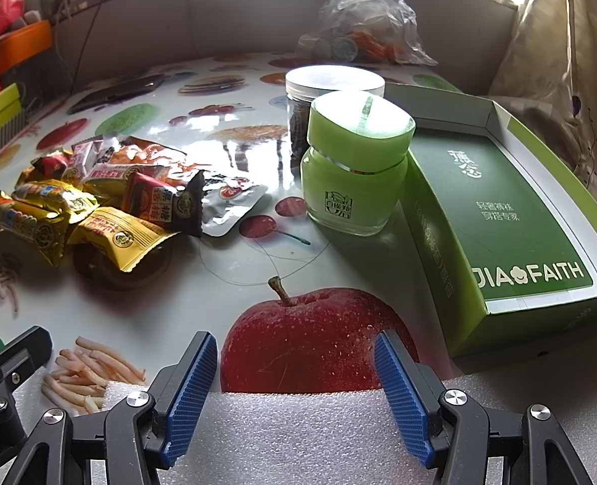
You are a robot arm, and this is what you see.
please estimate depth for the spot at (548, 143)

44.9 centimeters

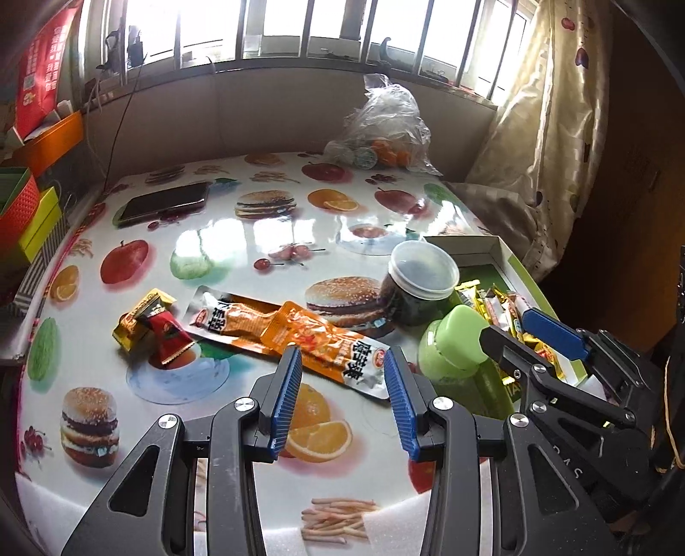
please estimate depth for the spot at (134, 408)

16.1 centimeters

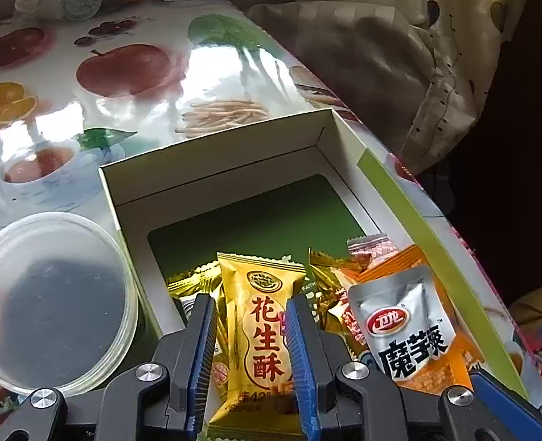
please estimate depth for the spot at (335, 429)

6.6 centimeters

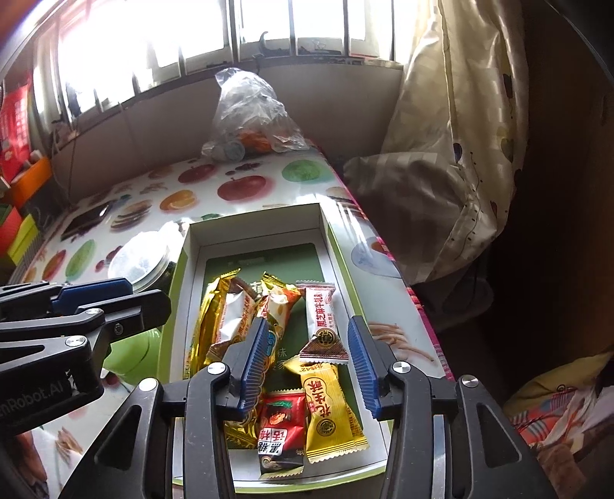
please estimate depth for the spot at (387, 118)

54.8 centimeters

